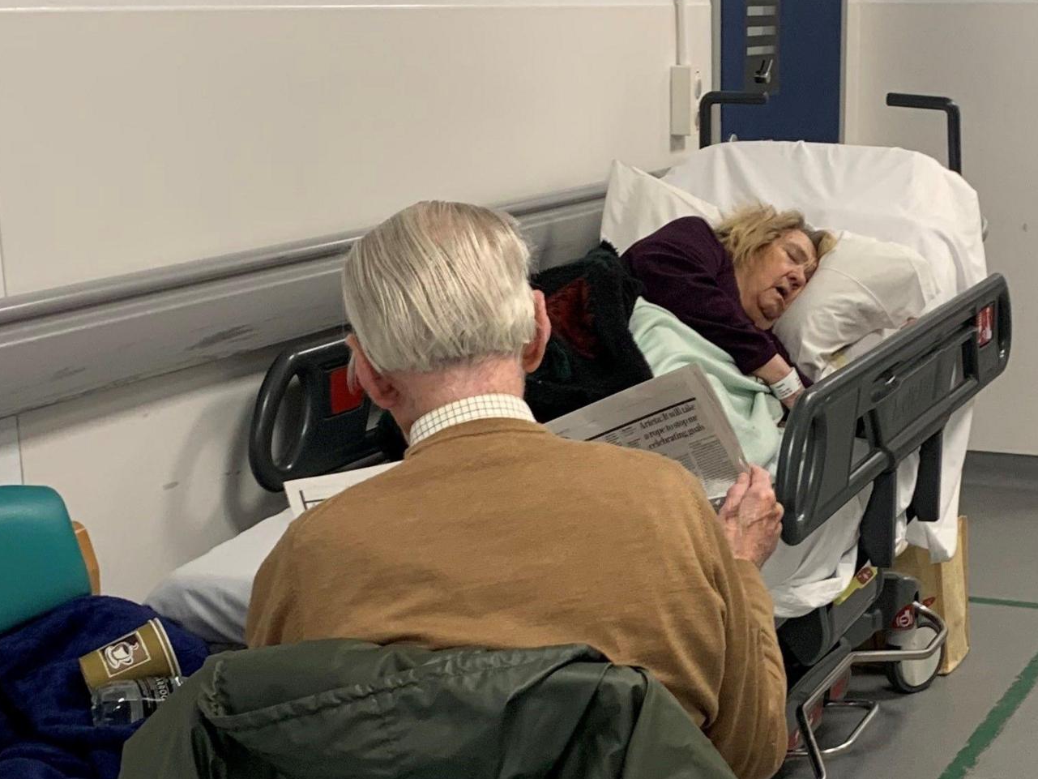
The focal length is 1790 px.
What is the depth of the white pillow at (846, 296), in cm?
330.3
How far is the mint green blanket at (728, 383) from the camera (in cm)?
312.7
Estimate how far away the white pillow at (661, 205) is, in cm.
348.4
